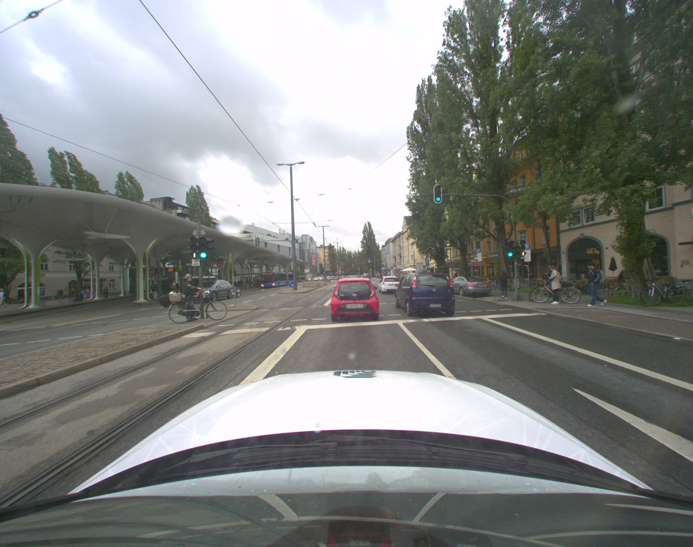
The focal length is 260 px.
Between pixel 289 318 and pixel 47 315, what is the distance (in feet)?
59.5

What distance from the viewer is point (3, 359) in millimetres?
4924

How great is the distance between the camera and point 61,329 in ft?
31.8

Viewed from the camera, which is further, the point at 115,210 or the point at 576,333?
the point at 115,210

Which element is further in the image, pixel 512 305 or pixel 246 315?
pixel 512 305

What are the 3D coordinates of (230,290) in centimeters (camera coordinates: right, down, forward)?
(-619, 92, 1326)

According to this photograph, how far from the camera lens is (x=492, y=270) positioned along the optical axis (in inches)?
1538

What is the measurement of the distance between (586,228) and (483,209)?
999 centimetres

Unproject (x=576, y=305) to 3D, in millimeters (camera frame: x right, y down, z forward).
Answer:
(9434, 1367, 10858)

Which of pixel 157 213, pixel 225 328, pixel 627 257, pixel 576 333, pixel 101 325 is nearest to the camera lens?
pixel 576 333

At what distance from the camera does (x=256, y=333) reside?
702 centimetres

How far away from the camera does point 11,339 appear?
8172 millimetres

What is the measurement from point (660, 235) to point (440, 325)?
20.6 metres

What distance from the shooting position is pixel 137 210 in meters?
16.2

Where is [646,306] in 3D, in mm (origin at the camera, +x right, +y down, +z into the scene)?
(11576, 1329, 10155)

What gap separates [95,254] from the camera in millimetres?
33647

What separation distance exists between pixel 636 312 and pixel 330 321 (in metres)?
10.2

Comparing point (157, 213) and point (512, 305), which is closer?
point (512, 305)

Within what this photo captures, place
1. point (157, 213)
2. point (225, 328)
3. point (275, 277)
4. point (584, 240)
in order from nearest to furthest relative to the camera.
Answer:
1. point (225, 328)
2. point (157, 213)
3. point (584, 240)
4. point (275, 277)

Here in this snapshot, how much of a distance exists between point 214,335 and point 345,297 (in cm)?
384

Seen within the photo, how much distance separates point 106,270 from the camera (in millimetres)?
53051

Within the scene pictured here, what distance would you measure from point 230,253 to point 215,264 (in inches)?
1647

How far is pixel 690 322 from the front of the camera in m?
7.06
